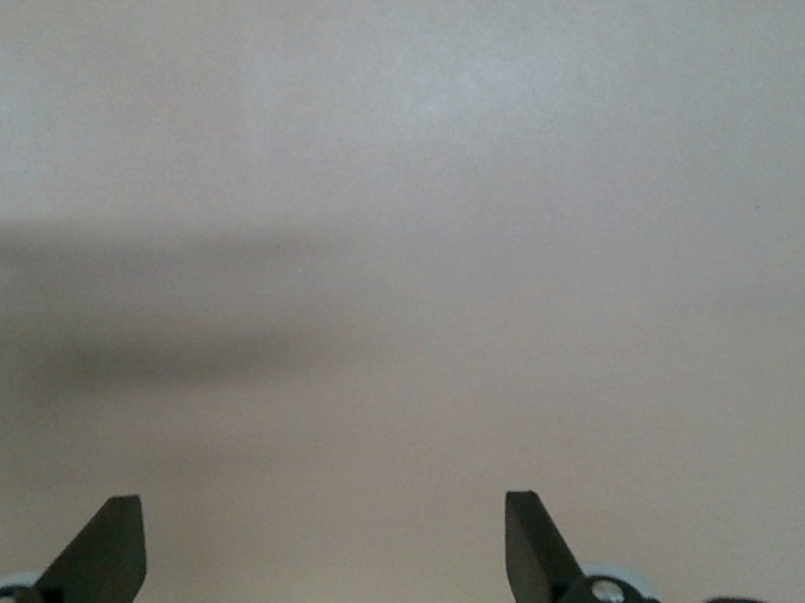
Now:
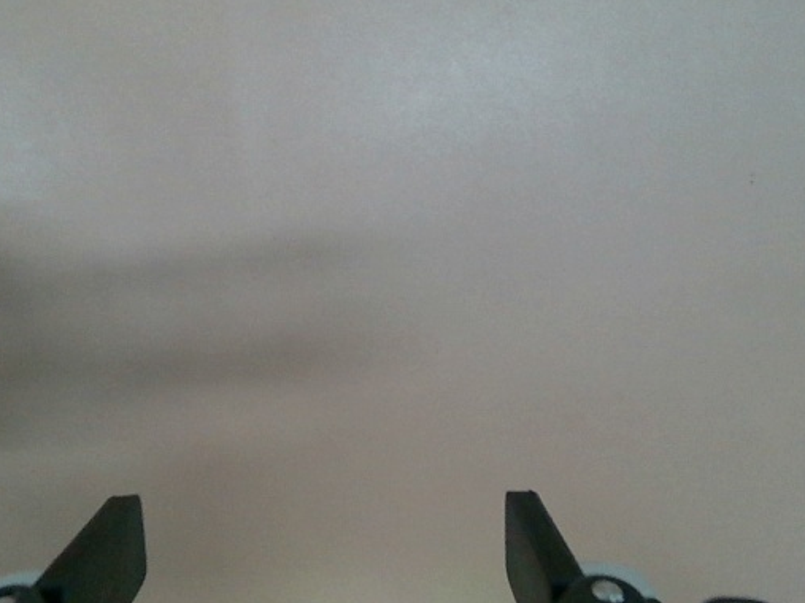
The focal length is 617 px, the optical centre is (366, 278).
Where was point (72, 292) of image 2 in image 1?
[68, 293]
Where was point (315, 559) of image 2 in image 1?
[307, 566]
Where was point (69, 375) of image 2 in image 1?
[62, 377]
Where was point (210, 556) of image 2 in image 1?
[201, 562]
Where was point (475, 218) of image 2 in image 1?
[482, 231]
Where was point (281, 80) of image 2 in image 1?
[292, 85]
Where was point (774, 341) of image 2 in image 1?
[768, 361]
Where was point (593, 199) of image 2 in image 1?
[599, 216]
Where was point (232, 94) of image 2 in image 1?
[241, 97]
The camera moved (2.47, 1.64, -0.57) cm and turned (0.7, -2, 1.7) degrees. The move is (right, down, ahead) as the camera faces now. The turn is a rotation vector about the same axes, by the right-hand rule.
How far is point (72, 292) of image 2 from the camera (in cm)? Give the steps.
In image 1: (68, 293)
Lens distortion: small
Without the rotation = (68, 293) rotated by (-0.7, 2, -1.7) degrees = (95, 309)
Shift in x = 95 - 72 = 23 px
Pixels from centre = 95 - 366 = -271 px
Depth = (focal length * move right - pixels from centre * move ahead) / shift = (617 * 2.47 - (-271) * (-0.57)) / 23 = (1523.99 - 154.47) / 23 = 1369.52 / 23 = 59.5 cm
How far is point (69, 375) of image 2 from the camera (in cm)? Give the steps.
In image 1: (62, 377)
Lens distortion: small
Without the rotation = (62, 377) rotated by (-0.7, 2, -1.7) degrees = (91, 392)
Shift in x = 91 - 69 = 22 px
Pixels from centre = 91 - 366 = -275 px
Depth = (focal length * move right - pixels from centre * move ahead) / shift = (617 * 2.47 - (-275) * (-0.57)) / 22 = (1523.99 - 156.75) / 22 = 1367.24 / 22 = 62.1 cm
